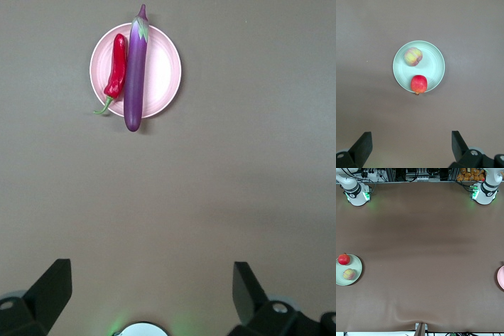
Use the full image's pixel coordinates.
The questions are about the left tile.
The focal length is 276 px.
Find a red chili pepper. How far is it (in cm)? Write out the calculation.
Location: (116, 67)
Opposite edges: (105, 110), (125, 38)
Size in the image = √((125 - 105)² + (110 - 38)²) = 75 px
True size ≈ 15.7 cm
Distance = focal length · true size / size in the image = 276 · 15.7 / 75 = 57.8 cm
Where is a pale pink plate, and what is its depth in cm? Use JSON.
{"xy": [162, 71], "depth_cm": 60.2}
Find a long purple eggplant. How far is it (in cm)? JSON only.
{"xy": [134, 71], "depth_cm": 55.3}
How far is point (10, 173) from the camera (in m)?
0.672
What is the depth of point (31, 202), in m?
0.682
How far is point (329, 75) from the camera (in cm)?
59.5
